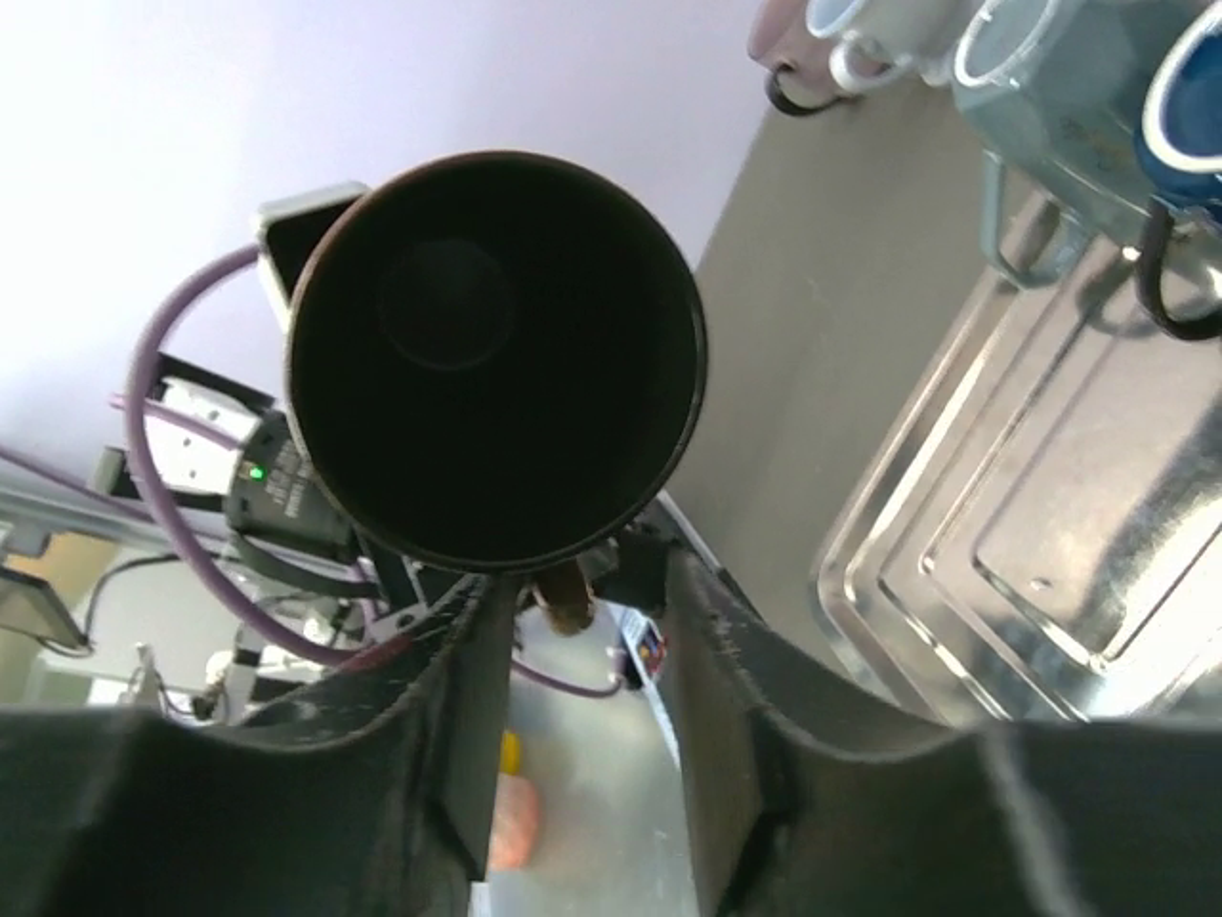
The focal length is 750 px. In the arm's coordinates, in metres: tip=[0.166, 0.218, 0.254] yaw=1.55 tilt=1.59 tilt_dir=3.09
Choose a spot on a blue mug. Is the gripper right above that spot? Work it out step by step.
Blue mug: at (1177, 138)
Where the gripper would land: right of the image
Error right in the image ~ 0.105 m, ignoring height (the point only appears left of the landing spot because of the viewpoint)
Error up in the image ~ 0.152 m
Image right, in the arm's axes = (cos(yaw), sin(yaw)) = (cos(1.55), sin(1.55)) = (0.021, 1.000)
Image up, in the arm's axes = (-sin(yaw), cos(yaw)) = (-1.000, 0.021)
Move = error right * image right + error up * image up = 0.105 * (0.021, 1.000) + 0.152 * (-1.000, 0.021) = (-0.150, 0.108) m
New position = tip + move = (0.166, 0.218) + (-0.150, 0.108) = (0.016, 0.326) m
Distance to move = sqrt((-0.150)**2 + 0.108**2) = 0.185 m
Lined up (within 0.02 m)? 0.185 >= 0.02, so no
